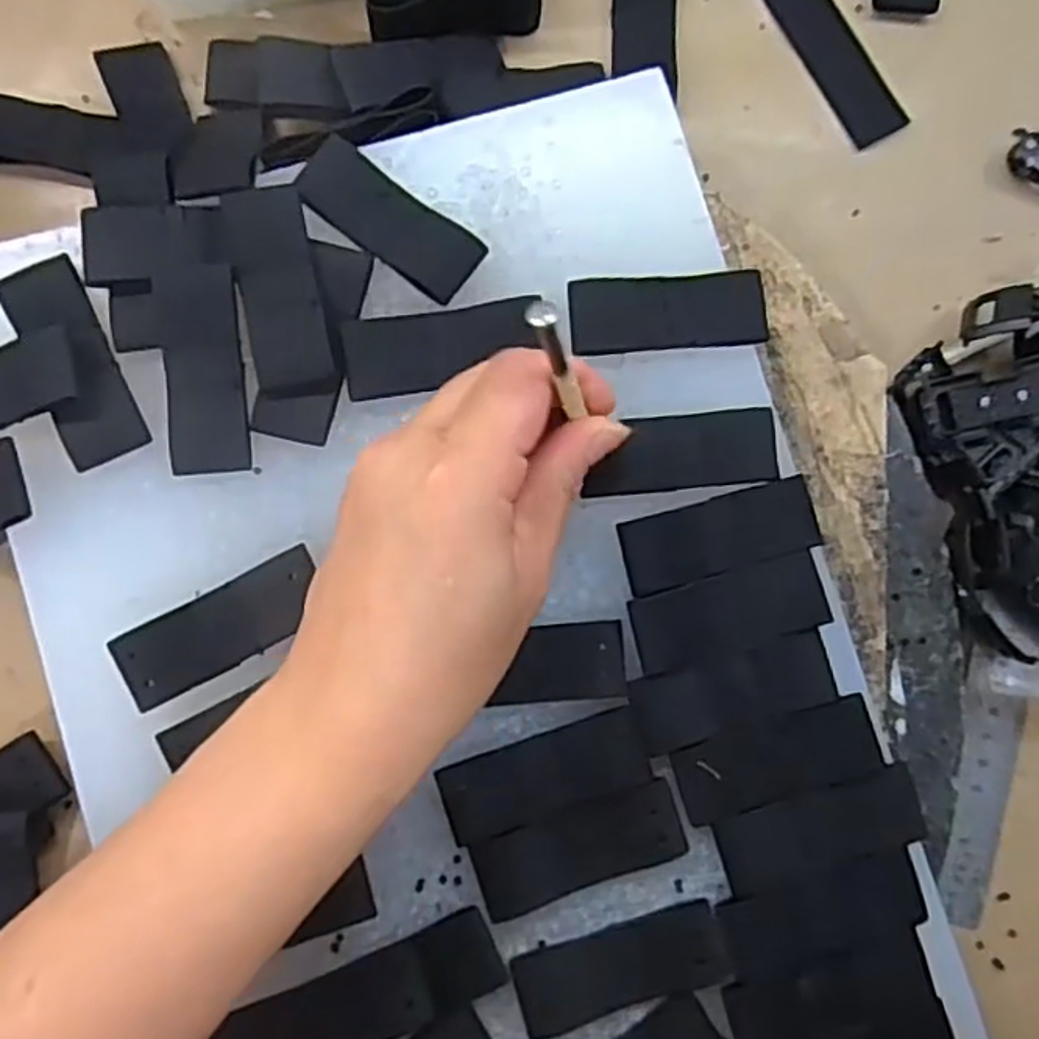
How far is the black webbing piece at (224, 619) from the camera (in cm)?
28.4
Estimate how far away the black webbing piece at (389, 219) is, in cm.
30.0
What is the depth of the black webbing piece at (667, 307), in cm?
30.5
